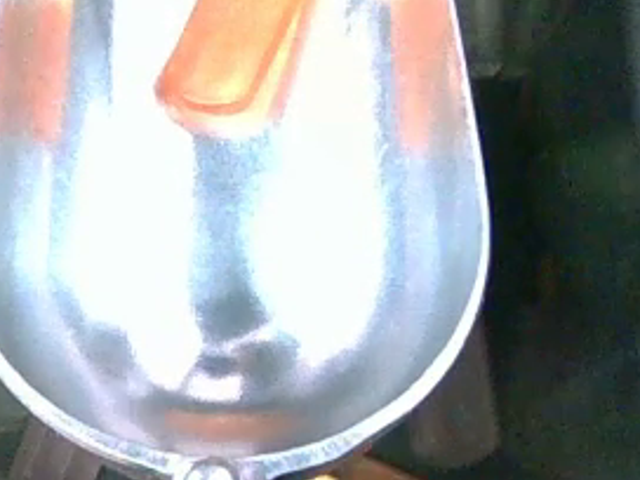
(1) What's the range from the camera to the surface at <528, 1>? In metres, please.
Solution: About 0.159 m.
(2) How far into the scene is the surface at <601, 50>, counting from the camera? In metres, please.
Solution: About 0.119 m.
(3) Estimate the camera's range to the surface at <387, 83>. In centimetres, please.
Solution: About 12.9 cm.
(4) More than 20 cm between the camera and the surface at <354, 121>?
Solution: No.
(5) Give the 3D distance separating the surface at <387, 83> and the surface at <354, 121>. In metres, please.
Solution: About 0.007 m.
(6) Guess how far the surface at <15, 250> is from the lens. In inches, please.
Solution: About 4.3 in.
